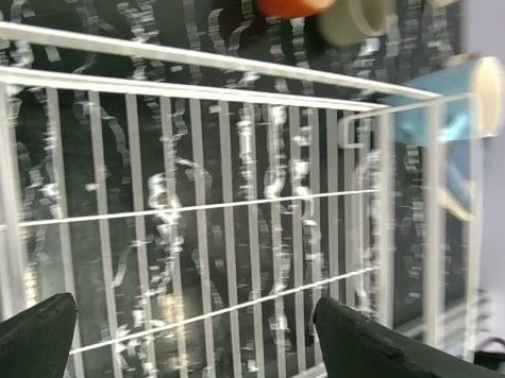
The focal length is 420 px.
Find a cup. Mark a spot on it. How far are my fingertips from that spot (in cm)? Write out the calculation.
Where the fingertips would meet: pixel (197, 304), depth ~ 14.9 cm
Cup: pixel (357, 17), depth ~ 39.8 cm
Forward = object depth - fingertip depth = 39.8 - 14.9 = 24.9 cm
Right of the fingertips ~ 15.3 cm
Down from the fingertips ~ -24.6 cm
Straight-line distance = sqrt(forward**2 + right**2 + down**2) = sqrt(24.9**2 + 15.3**2 + (-24.6)**2) = 38.2 cm
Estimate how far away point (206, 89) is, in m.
0.30
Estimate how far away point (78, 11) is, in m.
0.29
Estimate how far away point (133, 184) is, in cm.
32.9
